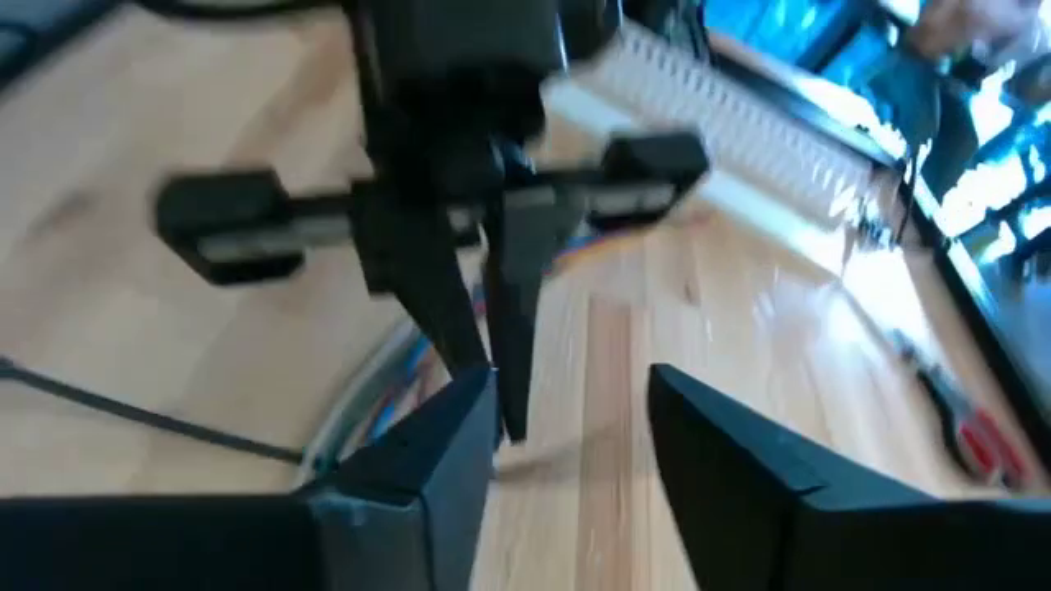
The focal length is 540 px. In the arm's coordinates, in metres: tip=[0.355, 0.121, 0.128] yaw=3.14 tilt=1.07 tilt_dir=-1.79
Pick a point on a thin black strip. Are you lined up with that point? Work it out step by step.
Thin black strip: pixel (78, 399)
Going straight down, the gripper lands at: (424, 551)
Offset right in the picture ~ -0.137 m
Offset up in the picture ~ 0.040 m
Picture right, in the arm's axes = (cos(yaw), sin(yaw)) = (cos(3.14), sin(3.14)) = (-1.000, 0.002)
Picture up, in the arm's axes = (-sin(yaw), cos(yaw)) = (-0.002, -1.000)
Move = offset right * picture right + offset up * picture up = -0.137 * (-1.000, 0.002) + 0.040 * (-0.002, -1.000) = (0.137, -0.040) m
Goal = tip + move = (0.355, 0.121) + (0.137, -0.040) = (0.492, 0.081) m
Distance to move = sqrt(0.137**2 + (-0.040)**2) = 0.143 m
Lined up (within 0.02 m)? 0.143 >= 0.02, so no
